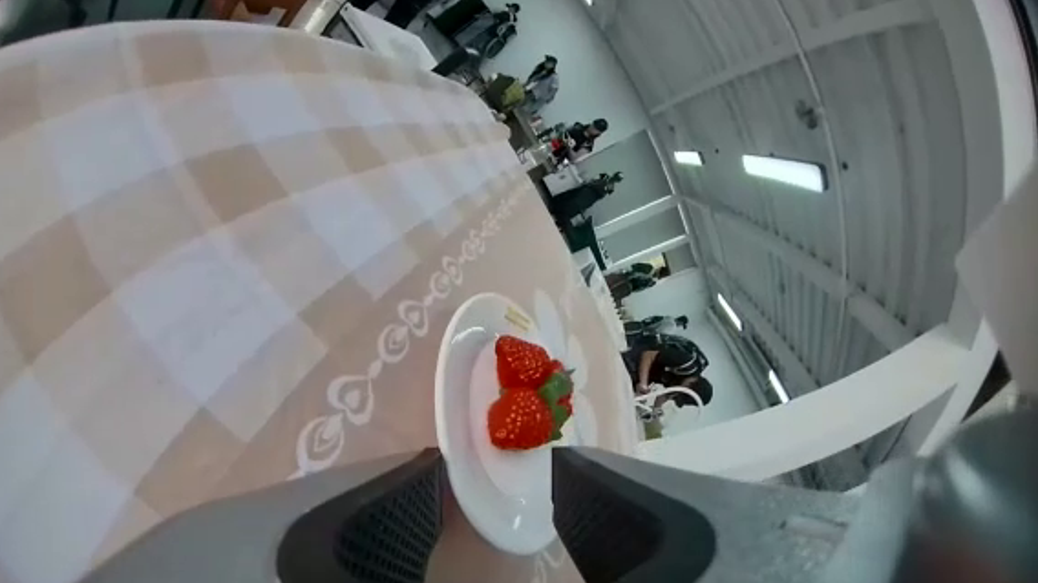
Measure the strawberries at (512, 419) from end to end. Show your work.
Real size ~ 3.2 cm
Opposite edges: (488, 419), (550, 419)
Size in the image = 550 - 488 = 62 px
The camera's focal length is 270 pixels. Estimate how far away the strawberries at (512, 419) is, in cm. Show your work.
Depth = focal length * real size / size in the image = 270 * 3.2 / 62 = 13.9 cm
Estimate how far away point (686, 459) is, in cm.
103.8
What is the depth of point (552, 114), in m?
4.240
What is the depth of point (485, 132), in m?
0.320
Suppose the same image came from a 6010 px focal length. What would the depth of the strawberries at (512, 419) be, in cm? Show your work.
Depth = focal length * real size / size in the image = 6010 * 3.2 / 62 = 310.2 cm
